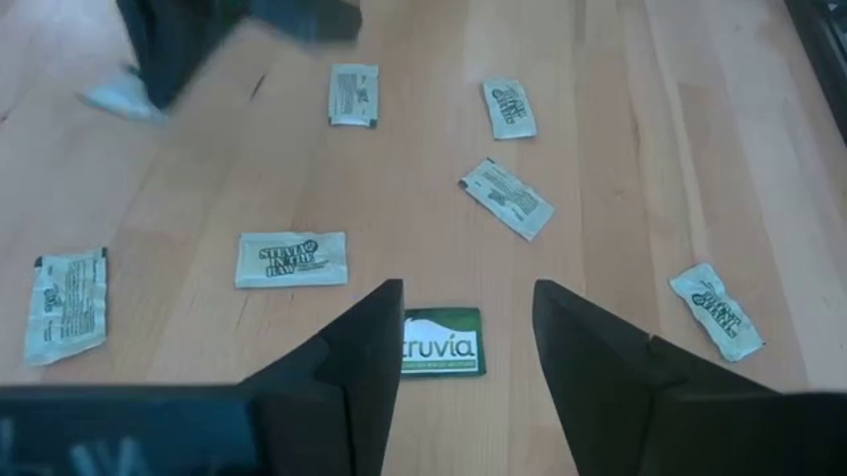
To widen the gap between the small packet located at (286, 259) and the white packet located at (698, 286), which way in the picture should the small packet located at (286, 259) be slid, left or right?
A) right
B) left
-> B) left
If someone pokes the right side of the white packet located at (698, 286) from the camera's perspective, does it slide farther or closer with respect to the small packet located at (286, 259)?
A) closer
B) farther
-> A) closer
